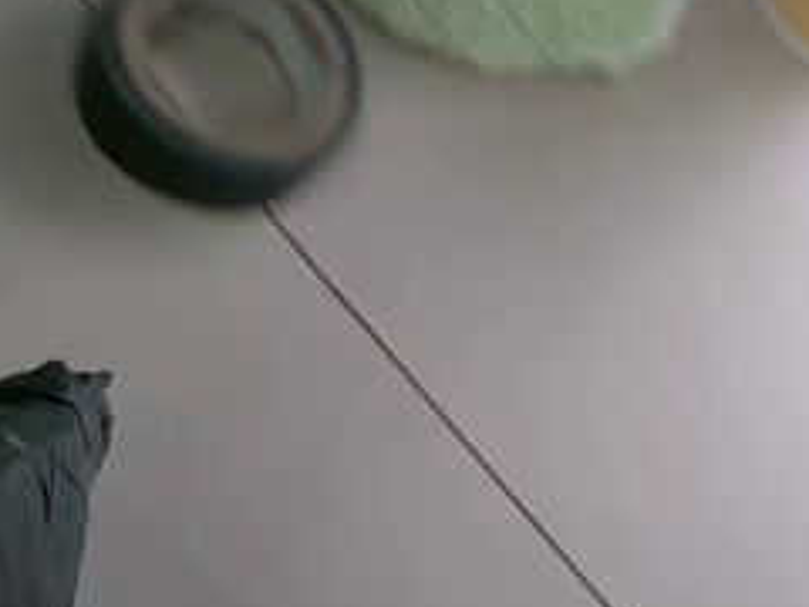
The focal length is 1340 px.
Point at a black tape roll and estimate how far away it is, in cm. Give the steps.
Pixel: (217, 89)
Opposite edges: (105, 1), (332, 153)
Size in the image = √((332 - 105)² + (153 - 1)²) = 273 px
Physical size ≈ 4.9 cm
Depth = focal length × physical size / size in the image = 1340 × 4.9 / 273 = 24.1 cm
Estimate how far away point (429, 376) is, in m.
0.263
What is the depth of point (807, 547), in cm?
29.8
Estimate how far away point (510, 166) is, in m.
0.294
